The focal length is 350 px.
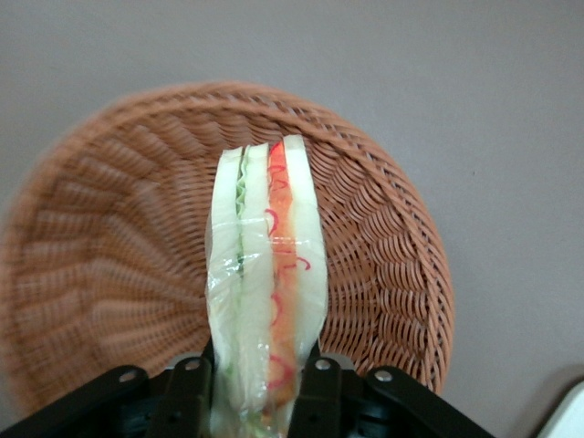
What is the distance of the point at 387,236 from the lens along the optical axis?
0.237 m

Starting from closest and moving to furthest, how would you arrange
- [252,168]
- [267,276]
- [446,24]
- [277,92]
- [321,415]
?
[321,415]
[267,276]
[252,168]
[277,92]
[446,24]

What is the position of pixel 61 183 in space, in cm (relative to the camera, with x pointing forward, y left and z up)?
(22.5, 14.9, 2.6)

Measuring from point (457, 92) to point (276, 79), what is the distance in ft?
0.445

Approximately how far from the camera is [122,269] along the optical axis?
266 millimetres

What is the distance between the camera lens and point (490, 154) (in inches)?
10.53

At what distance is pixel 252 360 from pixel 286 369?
13 mm

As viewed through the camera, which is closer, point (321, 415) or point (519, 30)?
point (321, 415)

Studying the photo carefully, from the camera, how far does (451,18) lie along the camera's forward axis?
260mm

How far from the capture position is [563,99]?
0.865 feet

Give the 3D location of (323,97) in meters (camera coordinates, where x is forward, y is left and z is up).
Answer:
(0.265, -0.022, 0.095)

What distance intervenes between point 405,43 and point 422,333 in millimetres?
207

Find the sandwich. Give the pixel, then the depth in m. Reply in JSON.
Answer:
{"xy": [265, 275], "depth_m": 0.136}

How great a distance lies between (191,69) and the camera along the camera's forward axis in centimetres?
26.4

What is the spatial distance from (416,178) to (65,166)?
0.792 ft

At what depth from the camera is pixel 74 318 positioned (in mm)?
264

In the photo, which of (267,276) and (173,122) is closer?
(267,276)

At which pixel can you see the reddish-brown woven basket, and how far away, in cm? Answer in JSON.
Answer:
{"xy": [119, 237], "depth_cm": 26.3}

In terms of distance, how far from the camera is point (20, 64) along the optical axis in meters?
0.264
